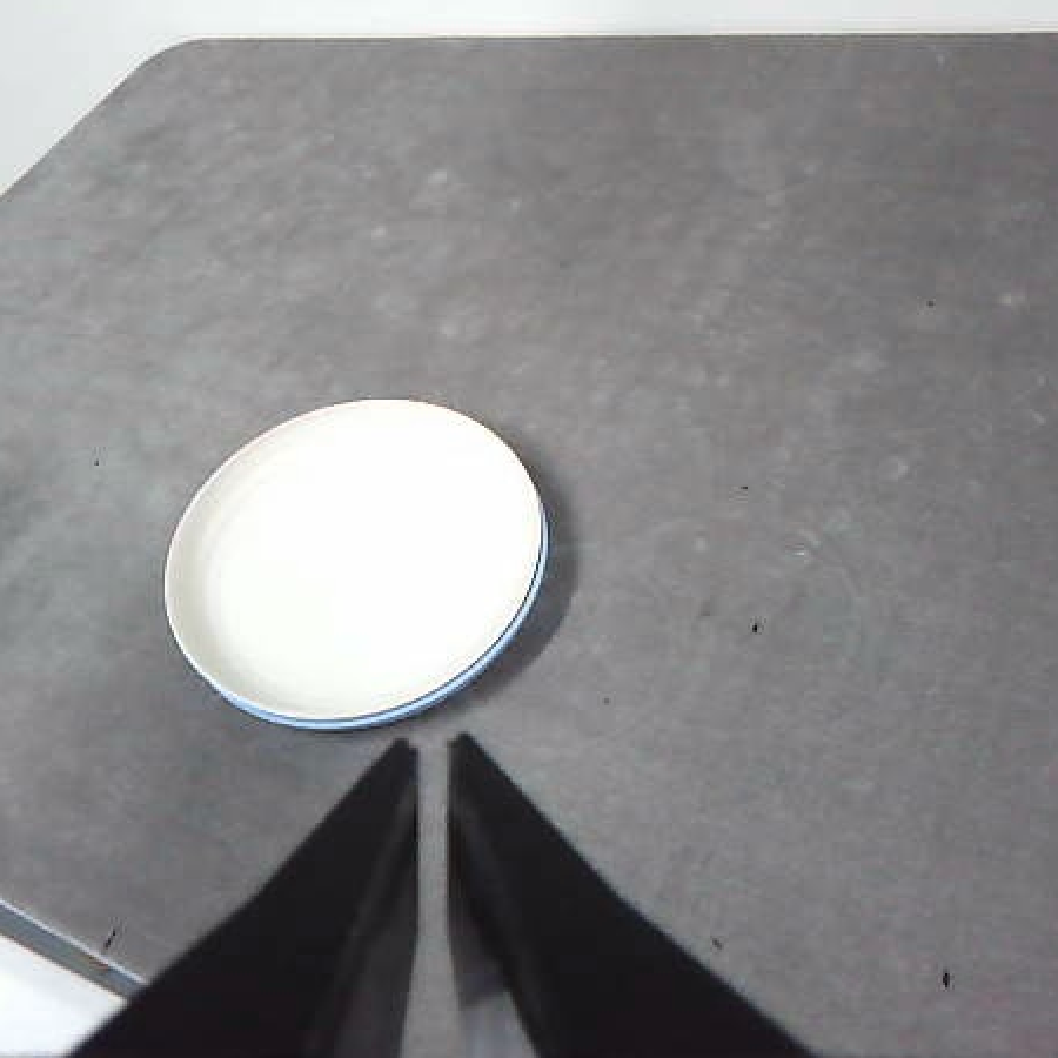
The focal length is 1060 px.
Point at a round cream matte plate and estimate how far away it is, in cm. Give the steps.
Pixel: (353, 567)
Endpoints: (185, 650), (527, 479)
Size in pixels = √((527 − 185)² + (650 − 479)²) = 382 px
True size ≈ 19.9 cm
Distance = focal length × true size / size in pixels = 1060 × 19.9 / 382 = 55.2 cm
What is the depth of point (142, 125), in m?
0.98
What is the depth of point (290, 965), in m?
0.08
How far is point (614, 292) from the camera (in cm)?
67.5
